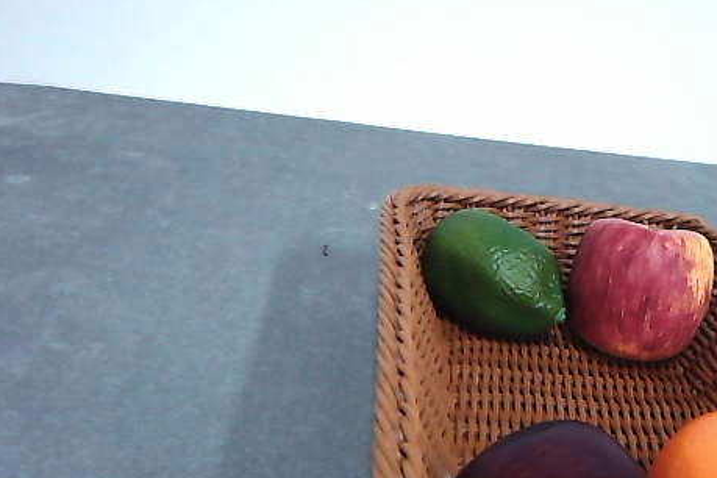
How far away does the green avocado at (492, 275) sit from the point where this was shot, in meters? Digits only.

0.350

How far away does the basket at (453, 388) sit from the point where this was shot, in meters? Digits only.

0.337

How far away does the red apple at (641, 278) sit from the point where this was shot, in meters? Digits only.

0.337

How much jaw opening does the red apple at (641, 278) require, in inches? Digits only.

2.7

